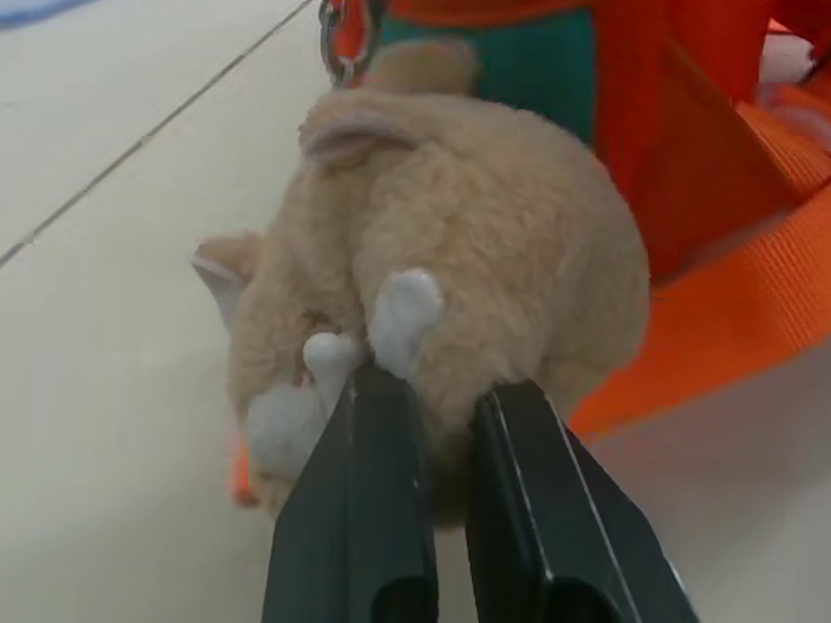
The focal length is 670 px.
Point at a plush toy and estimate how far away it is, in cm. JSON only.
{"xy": [450, 240], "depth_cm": 8.8}
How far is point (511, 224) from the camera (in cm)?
8.9
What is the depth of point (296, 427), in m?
0.102
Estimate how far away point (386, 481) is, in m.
0.066
